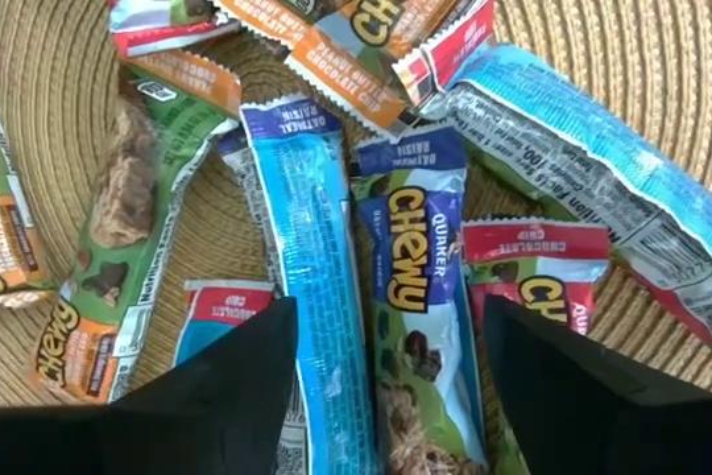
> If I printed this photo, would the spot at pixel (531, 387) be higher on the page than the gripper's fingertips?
no
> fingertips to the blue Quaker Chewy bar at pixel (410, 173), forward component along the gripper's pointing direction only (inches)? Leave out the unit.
1.2
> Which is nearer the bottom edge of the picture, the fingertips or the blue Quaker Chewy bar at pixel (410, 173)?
the fingertips
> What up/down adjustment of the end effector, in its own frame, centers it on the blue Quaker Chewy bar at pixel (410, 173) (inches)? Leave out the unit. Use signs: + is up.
1.1
